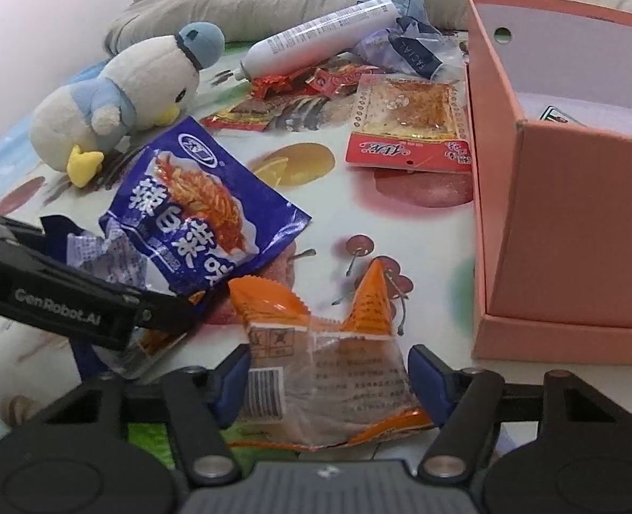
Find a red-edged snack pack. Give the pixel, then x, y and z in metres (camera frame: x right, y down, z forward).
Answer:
(404, 125), at (0.080, -0.120, 0.340)

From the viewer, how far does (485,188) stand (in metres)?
0.181

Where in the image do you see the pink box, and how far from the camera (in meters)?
(606, 226), 0.102 meters

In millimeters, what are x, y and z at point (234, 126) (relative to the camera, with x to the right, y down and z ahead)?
(-87, -139, 400)

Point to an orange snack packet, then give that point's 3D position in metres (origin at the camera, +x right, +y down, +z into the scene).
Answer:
(324,355), at (0.003, 0.032, 0.125)

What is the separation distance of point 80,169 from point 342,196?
0.279 m

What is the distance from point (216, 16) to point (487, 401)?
769mm

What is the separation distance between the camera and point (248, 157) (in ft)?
1.144

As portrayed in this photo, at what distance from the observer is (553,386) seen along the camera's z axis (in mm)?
75

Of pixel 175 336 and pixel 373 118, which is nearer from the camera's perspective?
pixel 175 336

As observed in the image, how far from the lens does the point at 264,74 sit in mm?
463

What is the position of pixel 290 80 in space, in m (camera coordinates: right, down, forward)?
(-0.032, -0.210, 0.438)

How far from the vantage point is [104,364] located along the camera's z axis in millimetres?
173

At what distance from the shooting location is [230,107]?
43.8 cm

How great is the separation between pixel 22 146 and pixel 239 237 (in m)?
0.646

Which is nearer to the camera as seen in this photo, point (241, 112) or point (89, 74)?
point (241, 112)

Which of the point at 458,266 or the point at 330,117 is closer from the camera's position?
the point at 458,266

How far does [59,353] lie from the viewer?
0.210m

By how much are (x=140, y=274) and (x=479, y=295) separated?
169mm

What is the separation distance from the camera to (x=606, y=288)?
4.68 inches
